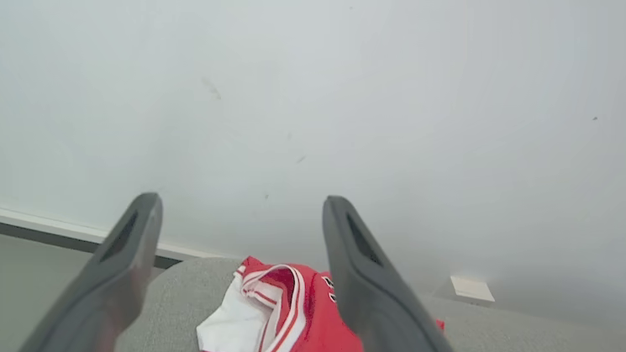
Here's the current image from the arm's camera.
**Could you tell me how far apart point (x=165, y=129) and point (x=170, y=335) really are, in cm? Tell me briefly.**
About 32.5 cm apart.

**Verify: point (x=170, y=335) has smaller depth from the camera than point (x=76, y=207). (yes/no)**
Yes.

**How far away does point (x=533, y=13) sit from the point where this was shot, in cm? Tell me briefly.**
Roughly 52.2 cm.

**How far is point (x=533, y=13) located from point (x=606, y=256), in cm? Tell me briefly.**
51.4 cm

